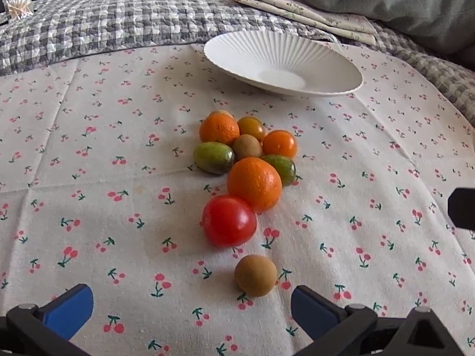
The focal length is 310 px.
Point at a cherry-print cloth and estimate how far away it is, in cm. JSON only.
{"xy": [67, 178], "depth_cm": 27.1}
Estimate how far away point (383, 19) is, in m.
0.48
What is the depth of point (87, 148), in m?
0.30
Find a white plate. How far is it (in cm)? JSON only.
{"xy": [281, 63], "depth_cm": 40.3}
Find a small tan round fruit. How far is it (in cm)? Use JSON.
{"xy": [256, 273], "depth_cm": 18.9}
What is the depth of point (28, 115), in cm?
34.8
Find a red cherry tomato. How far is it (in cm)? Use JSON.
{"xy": [229, 222], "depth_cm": 20.6}
